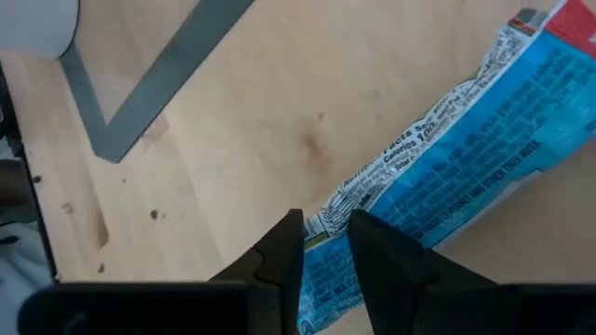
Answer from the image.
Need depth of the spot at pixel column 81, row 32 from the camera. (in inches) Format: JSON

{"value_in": 6.8}

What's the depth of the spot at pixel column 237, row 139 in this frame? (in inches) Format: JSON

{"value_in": 4.9}

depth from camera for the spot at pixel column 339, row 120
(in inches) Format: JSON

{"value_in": 4.1}

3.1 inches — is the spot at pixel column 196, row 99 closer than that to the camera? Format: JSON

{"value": false}

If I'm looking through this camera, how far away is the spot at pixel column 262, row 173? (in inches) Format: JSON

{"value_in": 4.7}

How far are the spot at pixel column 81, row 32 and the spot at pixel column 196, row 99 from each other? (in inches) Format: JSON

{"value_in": 4.0}

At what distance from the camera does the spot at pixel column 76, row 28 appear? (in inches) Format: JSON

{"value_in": 6.9}

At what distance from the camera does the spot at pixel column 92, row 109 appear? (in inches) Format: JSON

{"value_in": 6.7}

